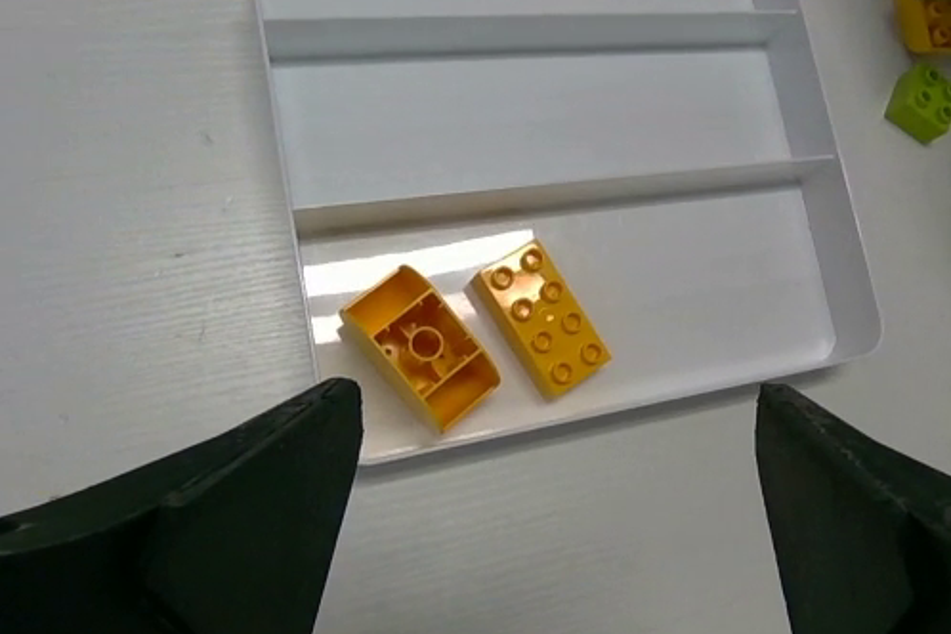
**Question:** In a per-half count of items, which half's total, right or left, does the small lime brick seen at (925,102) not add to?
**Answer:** left

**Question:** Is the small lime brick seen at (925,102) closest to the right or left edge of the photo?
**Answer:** right

